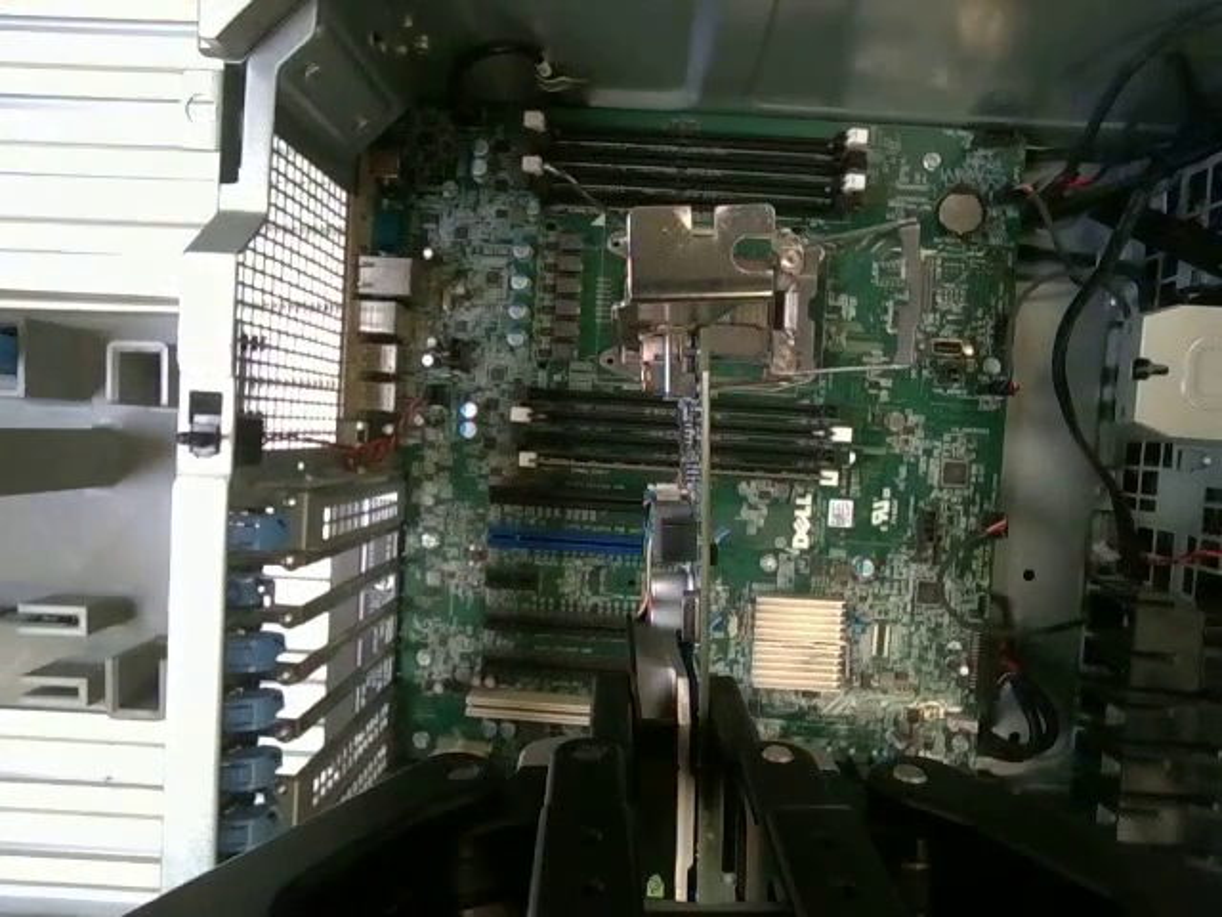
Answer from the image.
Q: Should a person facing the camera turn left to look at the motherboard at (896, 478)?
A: yes
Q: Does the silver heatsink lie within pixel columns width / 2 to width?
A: yes
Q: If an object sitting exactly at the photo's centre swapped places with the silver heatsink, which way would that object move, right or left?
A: right
